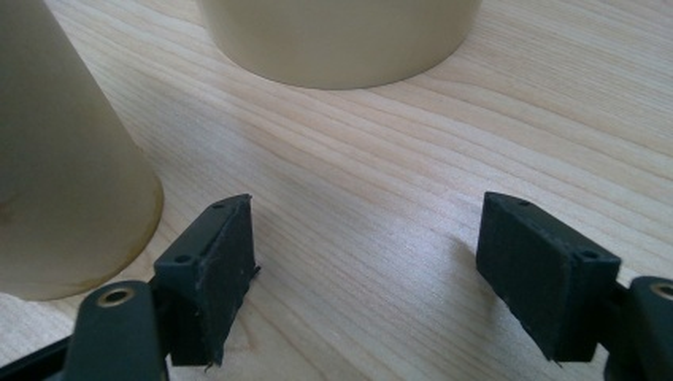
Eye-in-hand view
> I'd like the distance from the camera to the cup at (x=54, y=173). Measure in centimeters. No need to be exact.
around 7 cm
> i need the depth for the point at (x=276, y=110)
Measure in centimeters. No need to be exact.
around 14 cm
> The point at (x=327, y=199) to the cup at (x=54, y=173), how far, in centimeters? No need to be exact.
around 7 cm
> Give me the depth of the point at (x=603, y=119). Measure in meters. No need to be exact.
around 0.13 m
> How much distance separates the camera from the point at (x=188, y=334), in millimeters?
around 64 mm
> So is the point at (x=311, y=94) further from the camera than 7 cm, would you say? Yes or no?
yes
